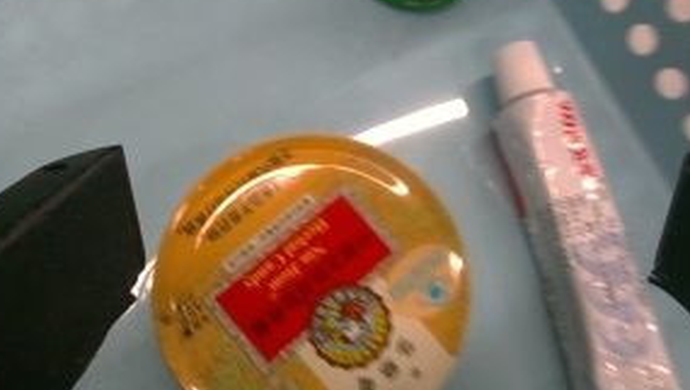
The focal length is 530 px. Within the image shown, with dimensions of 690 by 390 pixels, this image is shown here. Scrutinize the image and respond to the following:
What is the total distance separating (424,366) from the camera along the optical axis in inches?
4.44

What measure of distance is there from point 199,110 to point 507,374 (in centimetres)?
11.0

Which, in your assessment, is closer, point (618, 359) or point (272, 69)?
point (618, 359)

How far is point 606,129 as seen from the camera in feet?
0.528

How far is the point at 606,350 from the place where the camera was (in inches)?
4.91

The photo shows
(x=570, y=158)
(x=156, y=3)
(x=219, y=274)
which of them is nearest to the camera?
(x=219, y=274)

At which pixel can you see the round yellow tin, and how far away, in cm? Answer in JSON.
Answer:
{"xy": [313, 291], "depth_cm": 11.4}

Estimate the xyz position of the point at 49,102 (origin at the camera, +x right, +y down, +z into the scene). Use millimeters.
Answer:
(-80, -25, 144)

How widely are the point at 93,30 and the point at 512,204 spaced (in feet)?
0.425

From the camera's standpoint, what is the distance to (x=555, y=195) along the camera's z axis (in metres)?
0.134

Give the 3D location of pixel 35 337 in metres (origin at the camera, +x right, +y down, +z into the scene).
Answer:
(-0.037, 0.017, 0.063)

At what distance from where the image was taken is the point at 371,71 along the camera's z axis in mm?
157

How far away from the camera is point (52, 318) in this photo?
0.066m

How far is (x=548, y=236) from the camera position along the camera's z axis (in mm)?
136

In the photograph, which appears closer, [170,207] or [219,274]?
[219,274]

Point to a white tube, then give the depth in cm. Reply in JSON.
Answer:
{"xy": [589, 277], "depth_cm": 12.8}

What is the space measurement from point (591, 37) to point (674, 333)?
92 mm

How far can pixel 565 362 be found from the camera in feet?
0.459

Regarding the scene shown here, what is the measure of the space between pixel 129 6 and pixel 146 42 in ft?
0.042
